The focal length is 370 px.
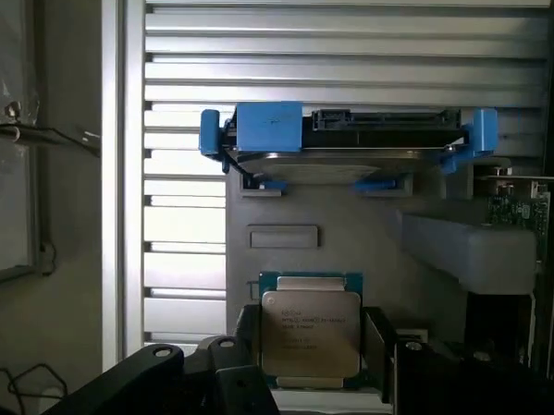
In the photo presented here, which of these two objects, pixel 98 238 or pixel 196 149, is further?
pixel 98 238

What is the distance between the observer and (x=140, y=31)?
0.306m

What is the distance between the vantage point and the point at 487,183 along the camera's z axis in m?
0.248

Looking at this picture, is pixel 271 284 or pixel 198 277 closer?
pixel 271 284

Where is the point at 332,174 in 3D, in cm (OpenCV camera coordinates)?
(3.4, -2.0, 22.2)

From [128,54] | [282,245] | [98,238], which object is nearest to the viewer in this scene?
[282,245]

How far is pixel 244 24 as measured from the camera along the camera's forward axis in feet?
0.989

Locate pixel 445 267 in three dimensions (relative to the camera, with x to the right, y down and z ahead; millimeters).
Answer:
(91, 32, 194)

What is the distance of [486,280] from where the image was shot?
15.8cm

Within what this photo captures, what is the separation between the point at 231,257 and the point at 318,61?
176 millimetres

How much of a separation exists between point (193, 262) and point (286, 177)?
0.387 ft

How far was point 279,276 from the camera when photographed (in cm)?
15.6

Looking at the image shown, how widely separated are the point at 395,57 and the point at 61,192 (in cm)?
115.9

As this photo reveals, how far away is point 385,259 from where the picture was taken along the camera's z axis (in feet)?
0.967

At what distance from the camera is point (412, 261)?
11.53 inches

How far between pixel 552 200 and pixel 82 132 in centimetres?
119.3

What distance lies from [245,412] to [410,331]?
24.0cm

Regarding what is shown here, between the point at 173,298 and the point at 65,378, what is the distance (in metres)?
1.158

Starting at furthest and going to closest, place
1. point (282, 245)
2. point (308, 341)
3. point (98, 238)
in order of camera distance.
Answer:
point (98, 238)
point (282, 245)
point (308, 341)

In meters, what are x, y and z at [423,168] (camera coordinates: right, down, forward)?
(0.080, -0.021, 0.198)

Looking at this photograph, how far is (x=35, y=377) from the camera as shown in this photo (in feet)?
3.886

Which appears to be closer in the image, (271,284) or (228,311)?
(271,284)

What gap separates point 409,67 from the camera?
296 mm
